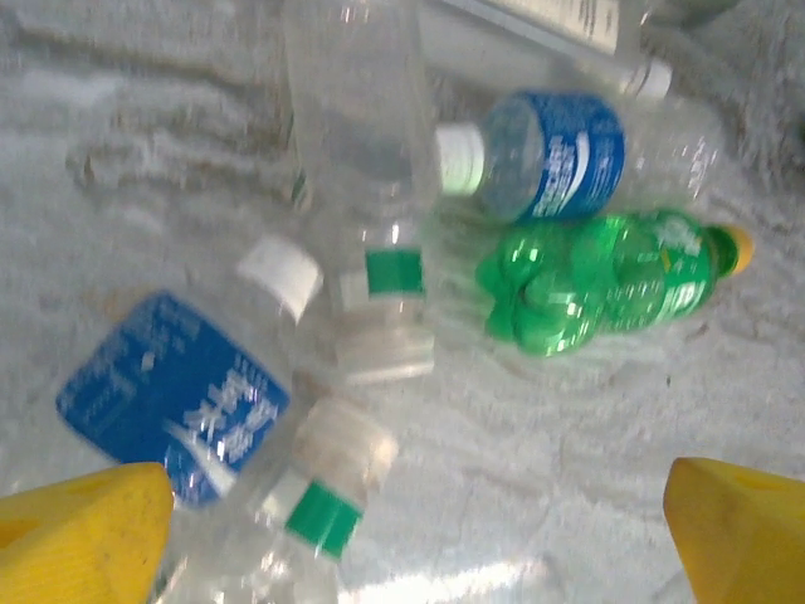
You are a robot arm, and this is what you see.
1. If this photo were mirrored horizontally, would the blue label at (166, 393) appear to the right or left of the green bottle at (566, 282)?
right
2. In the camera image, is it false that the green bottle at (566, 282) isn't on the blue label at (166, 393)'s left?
no
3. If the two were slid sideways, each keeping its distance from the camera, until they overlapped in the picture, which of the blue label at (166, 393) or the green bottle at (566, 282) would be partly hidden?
the green bottle
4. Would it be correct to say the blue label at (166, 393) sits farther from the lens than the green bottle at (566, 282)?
no
